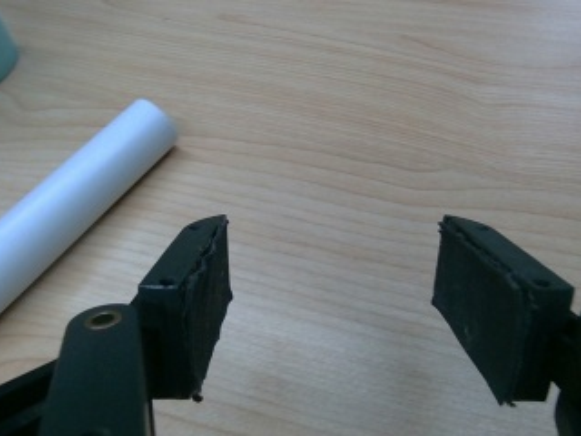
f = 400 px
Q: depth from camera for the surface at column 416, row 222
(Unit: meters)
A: 0.159 meters
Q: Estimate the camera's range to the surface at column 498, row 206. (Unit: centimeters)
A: 15.9 centimeters
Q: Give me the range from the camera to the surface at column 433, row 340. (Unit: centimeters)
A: 13.3 centimeters
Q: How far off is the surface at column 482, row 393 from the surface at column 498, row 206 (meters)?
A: 0.075 meters
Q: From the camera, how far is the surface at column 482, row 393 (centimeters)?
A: 12.3 centimeters
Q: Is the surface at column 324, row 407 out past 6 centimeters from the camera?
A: yep
